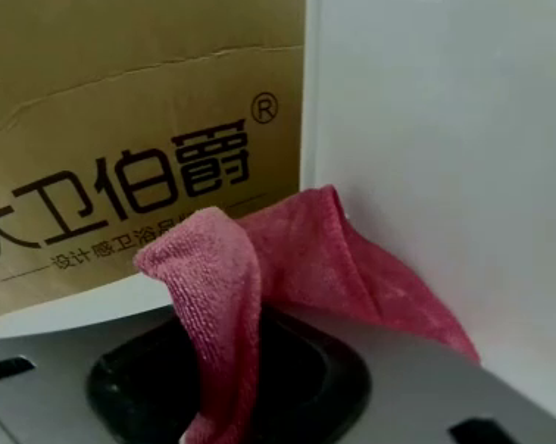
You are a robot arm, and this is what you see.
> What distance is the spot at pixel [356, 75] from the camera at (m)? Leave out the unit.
0.092
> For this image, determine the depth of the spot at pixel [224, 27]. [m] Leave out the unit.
0.142
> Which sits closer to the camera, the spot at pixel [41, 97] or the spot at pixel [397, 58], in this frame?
spot at pixel [397, 58]
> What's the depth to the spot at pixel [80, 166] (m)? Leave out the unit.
0.147
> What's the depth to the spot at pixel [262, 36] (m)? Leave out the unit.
0.164
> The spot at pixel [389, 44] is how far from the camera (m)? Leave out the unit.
0.072
